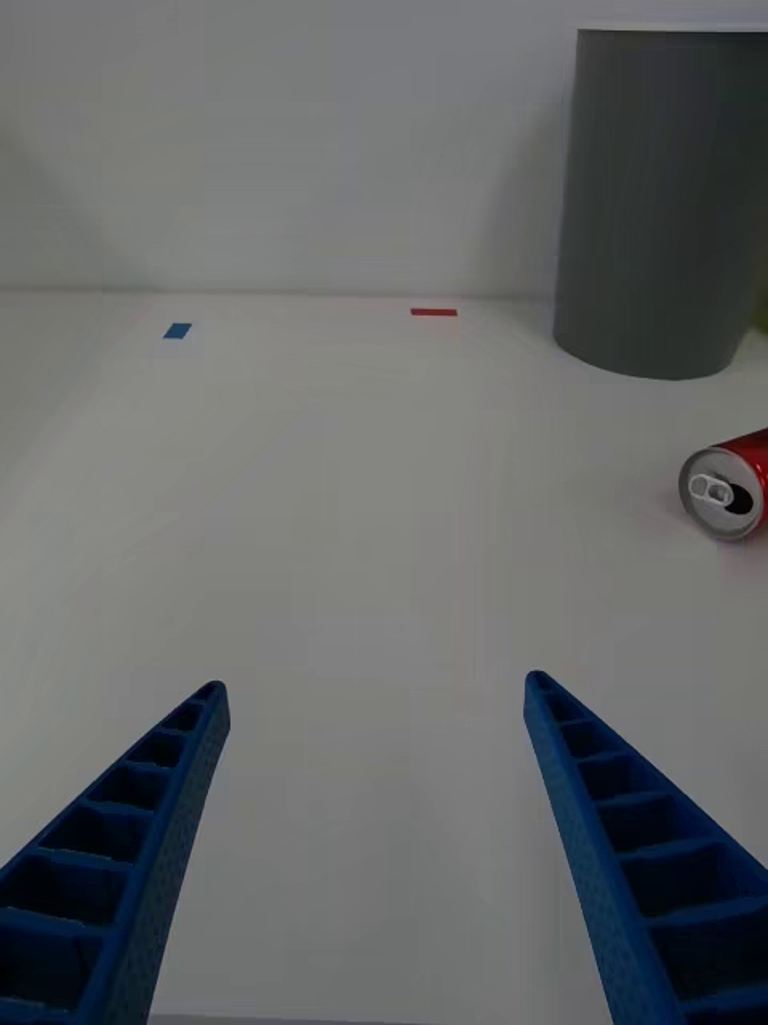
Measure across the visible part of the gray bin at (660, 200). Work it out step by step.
Physical size ~ 22.9 cm
Edges: (655, 378), (678, 31)
Apparent size = sqrt((678 - 655)**2 + (378 - 31)**2) = 348 px
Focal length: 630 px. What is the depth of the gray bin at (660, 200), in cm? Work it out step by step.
Depth = focal length * physical size / apparent size = 630 * 22.9 / 348 = 41.5 cm
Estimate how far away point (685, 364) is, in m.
0.504
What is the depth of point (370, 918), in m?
0.203
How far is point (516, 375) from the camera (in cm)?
51.5
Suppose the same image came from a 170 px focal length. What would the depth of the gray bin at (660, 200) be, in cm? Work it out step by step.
Depth = focal length * physical size / apparent size = 170 * 22.9 / 348 = 11.2 cm
